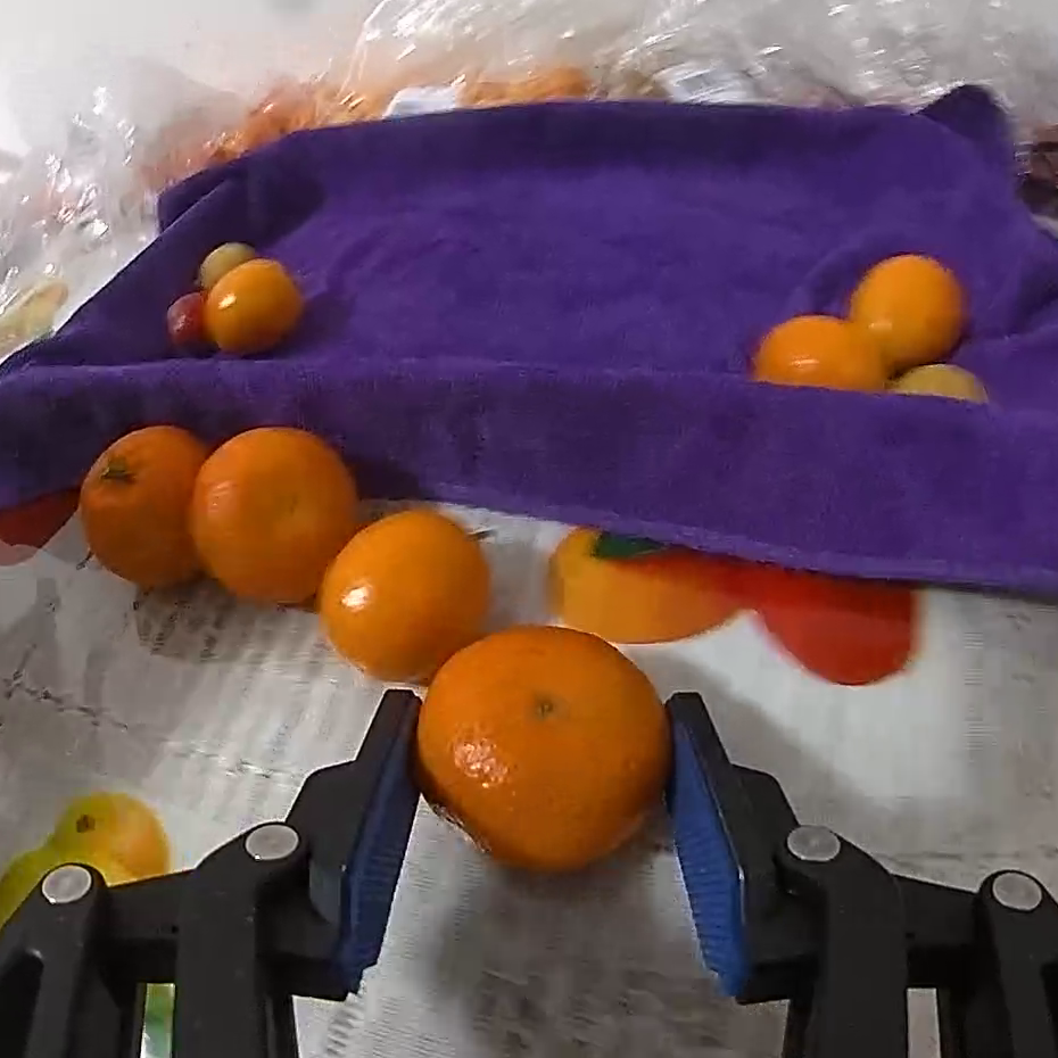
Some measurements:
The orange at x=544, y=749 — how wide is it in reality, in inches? My estimate is 1.6 inches.
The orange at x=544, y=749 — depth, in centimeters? The camera is 9.8 centimeters from the orange at x=544, y=749.
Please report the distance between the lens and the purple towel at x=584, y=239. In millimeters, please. Close to 247 millimeters.
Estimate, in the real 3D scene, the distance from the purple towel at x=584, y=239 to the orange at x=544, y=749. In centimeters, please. That's roughly 20.6 centimeters.
